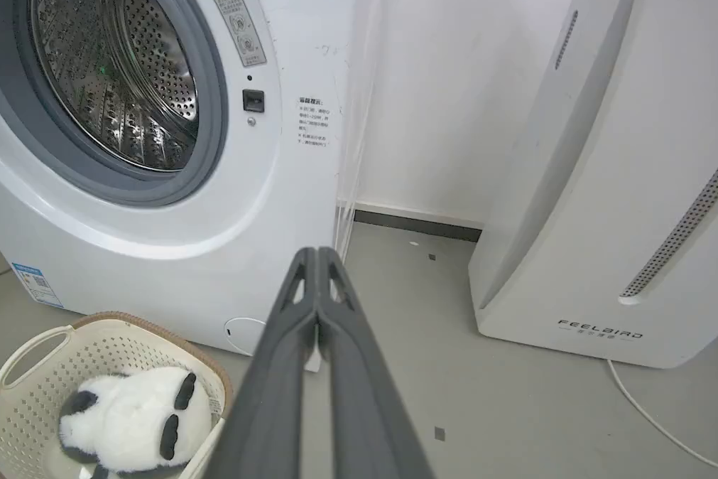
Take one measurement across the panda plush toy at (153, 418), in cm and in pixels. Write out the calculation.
Real size ≈ 20.8 cm
Endpoints: (63, 450), (209, 399)
Size in pixels = √((209 - 63)² + (450 - 399)²) = 155 px
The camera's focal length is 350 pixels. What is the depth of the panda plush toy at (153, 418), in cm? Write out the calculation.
Depth = focal length × real size / size in pixels = 350 × 20.8 / 155 = 47.0 cm
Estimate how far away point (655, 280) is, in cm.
52.5
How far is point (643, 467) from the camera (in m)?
0.524
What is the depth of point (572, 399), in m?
0.617
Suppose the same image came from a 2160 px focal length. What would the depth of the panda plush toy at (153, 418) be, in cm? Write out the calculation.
Depth = focal length × real size / size in pixels = 2160 × 20.8 / 155 = 289.9 cm
